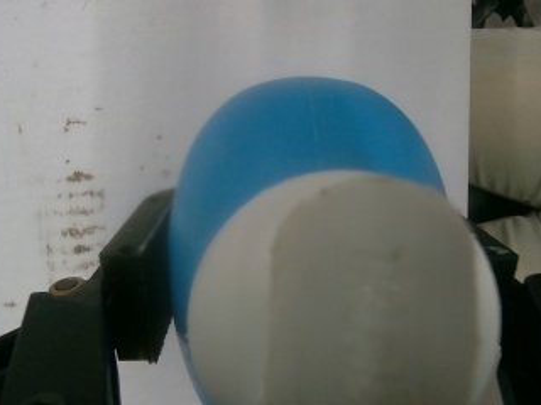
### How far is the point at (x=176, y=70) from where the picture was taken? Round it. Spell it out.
Nine inches

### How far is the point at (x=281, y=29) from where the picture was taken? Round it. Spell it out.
Nine inches

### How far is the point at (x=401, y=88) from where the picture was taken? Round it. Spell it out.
Nine inches

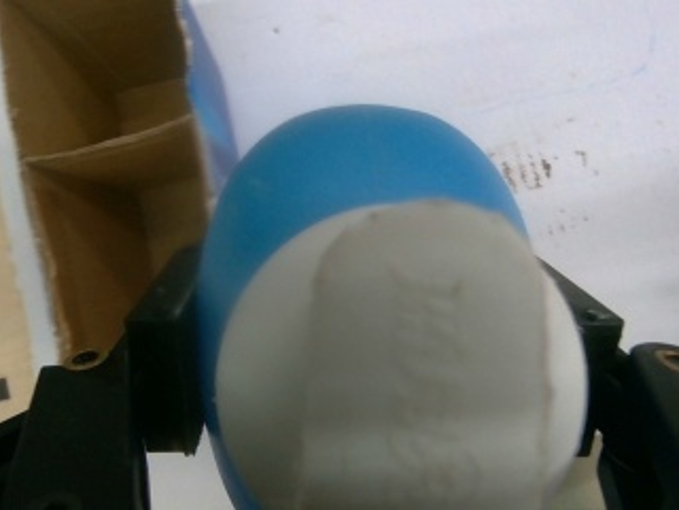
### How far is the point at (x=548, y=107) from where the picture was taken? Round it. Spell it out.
Sixteen inches

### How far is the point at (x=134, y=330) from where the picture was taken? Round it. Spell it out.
Three inches

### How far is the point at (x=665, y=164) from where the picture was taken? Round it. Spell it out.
Seventeen inches

